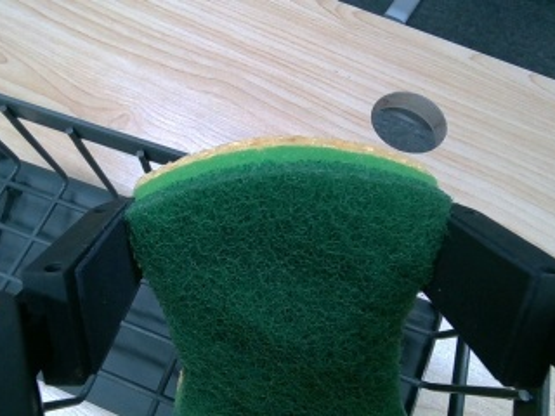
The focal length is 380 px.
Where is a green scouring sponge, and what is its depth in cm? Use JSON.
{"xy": [287, 226], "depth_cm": 7.8}
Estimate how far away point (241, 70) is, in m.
0.27
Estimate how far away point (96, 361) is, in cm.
7.1
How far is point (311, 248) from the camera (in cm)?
7.9
